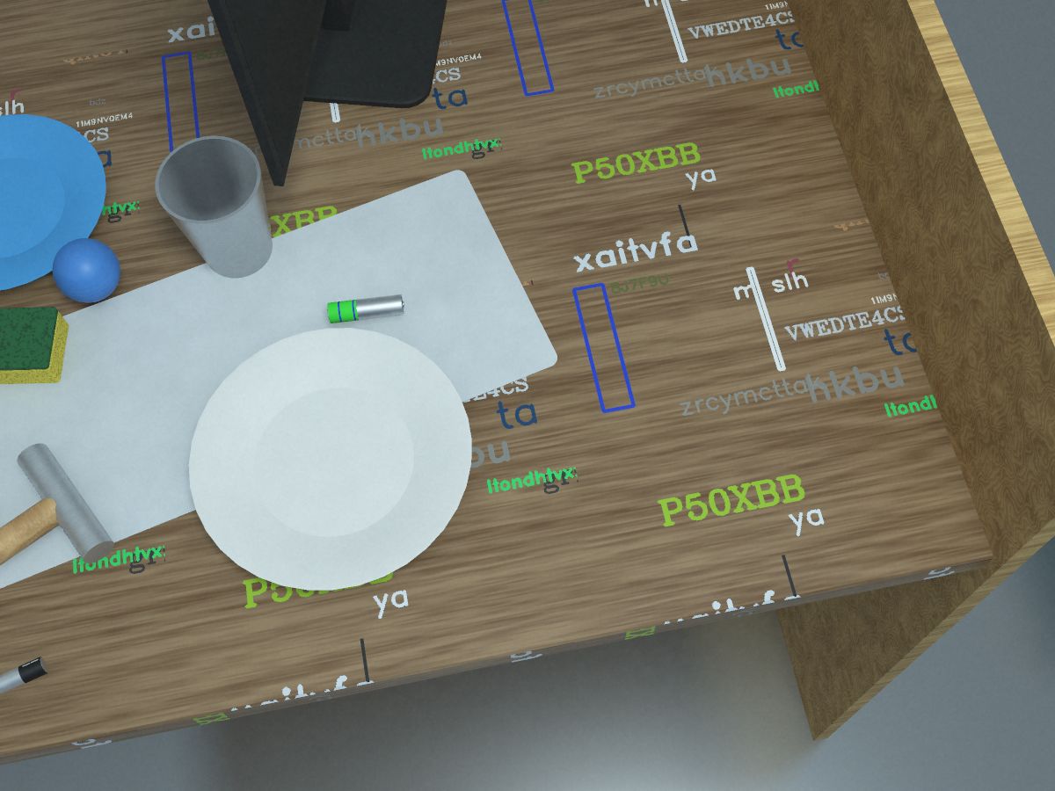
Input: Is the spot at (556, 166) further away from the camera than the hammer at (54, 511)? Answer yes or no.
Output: yes
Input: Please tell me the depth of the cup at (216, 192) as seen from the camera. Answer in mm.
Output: 1110 mm
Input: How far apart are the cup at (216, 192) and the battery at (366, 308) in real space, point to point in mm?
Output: 173 mm
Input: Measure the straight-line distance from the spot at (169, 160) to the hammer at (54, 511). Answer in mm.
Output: 306 mm
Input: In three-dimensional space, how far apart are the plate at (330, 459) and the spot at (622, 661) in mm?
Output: 849 mm
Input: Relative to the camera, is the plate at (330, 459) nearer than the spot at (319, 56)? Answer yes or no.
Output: yes
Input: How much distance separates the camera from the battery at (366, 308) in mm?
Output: 1088 mm
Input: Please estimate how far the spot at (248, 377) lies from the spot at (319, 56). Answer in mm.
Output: 355 mm
